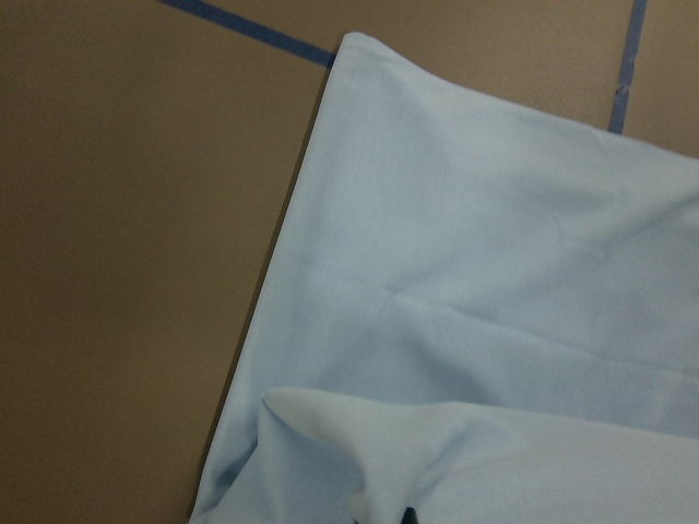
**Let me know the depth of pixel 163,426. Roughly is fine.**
26 centimetres.

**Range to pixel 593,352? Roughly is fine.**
30 centimetres.

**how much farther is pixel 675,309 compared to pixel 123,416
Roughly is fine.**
5 centimetres.

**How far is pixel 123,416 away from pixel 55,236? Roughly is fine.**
10 centimetres.

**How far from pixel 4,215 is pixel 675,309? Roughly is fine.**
39 centimetres.

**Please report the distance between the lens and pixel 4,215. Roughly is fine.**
27 centimetres.

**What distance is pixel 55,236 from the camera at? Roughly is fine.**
27 centimetres.

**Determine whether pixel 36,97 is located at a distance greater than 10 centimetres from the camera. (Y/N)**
Y.

